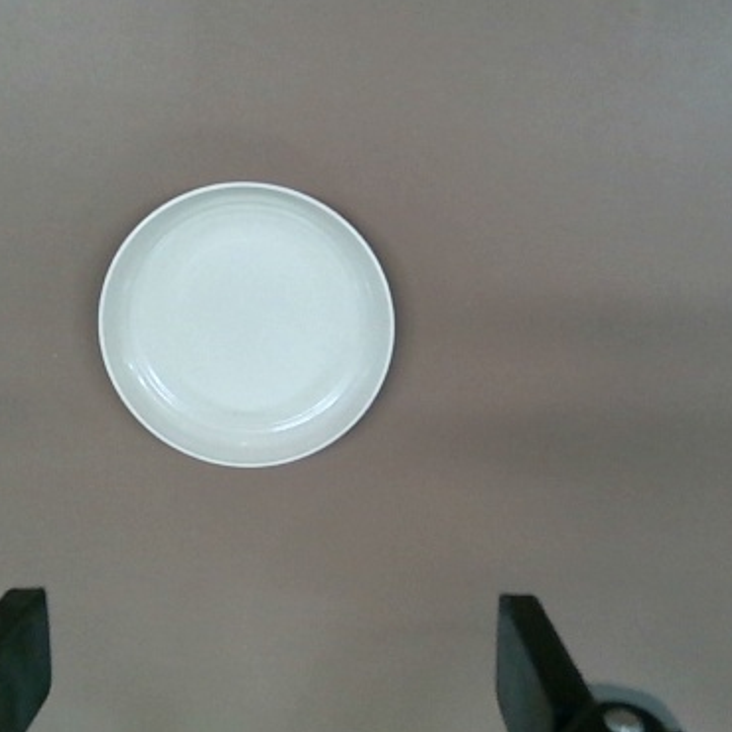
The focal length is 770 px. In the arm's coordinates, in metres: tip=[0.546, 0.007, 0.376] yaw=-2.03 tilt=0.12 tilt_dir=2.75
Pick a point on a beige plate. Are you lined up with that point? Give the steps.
Beige plate: at (249, 324)
Going straight down, the gripper lands at: (304, 291)
Error right in the picture ~ -0.040 m
Error up in the picture ~ -0.023 m
Picture right, in the arm's axes = (cos(yaw), sin(yaw)) = (cos(-2.03), sin(-2.03)) = (-0.443, -0.896)
Picture up, in the arm's axes = (-sin(yaw), cos(yaw)) = (0.896, -0.443)
Move = error right * picture right + error up * picture up = -0.040 * (-0.443, -0.896) + (-0.023) * (0.896, -0.443) = (-0.003, 0.046) m
Target = tip + move = (0.546, 0.007) + (-0.003, 0.046) = (0.543, 0.053) m
Distance to move = sqrt((-0.003)**2 + 0.046**2) = 0.046 m
Lined up (within 0.02 m)? 0.046 >= 0.02, so no
